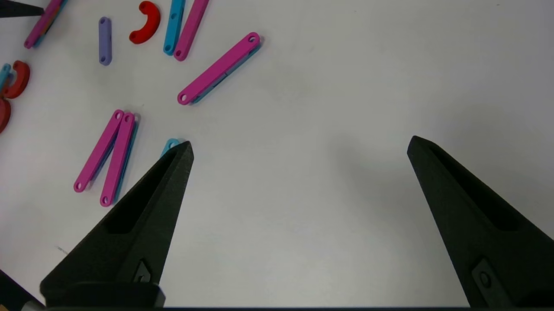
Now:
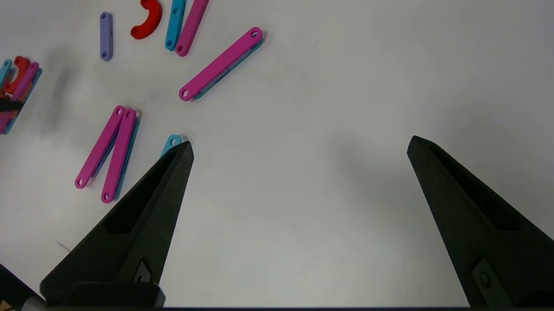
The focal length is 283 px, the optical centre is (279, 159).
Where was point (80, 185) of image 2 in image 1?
[79, 188]
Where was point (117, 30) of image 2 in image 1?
[115, 35]
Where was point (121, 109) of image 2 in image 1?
[120, 113]
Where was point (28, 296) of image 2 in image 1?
[26, 300]
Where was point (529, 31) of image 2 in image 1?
[520, 36]
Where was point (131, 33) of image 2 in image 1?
[130, 38]
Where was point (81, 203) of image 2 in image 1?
[79, 207]
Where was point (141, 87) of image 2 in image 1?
[140, 91]
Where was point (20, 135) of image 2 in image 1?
[19, 140]
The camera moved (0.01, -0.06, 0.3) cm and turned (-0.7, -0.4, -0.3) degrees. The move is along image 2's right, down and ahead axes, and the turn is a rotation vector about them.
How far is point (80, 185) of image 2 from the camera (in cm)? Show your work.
In image 1: (79, 188)
Lens distortion: small
Corrected for the turn = (79, 188) rotated by (0.7, 0.4, 0.3) degrees = (82, 183)
Disparity in x = 82 - 80 = 2 px, too small to triangulate
Depth ≈ 38.7 cm
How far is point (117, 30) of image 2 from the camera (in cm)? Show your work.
In image 1: (115, 35)
Lens distortion: small
Corrected for the turn = (115, 35) rotated by (0.7, 0.4, 0.3) degrees = (117, 31)
Disparity in y = 31 - 30 = 1 px, too small to triangulate
Depth ≈ 44.2 cm
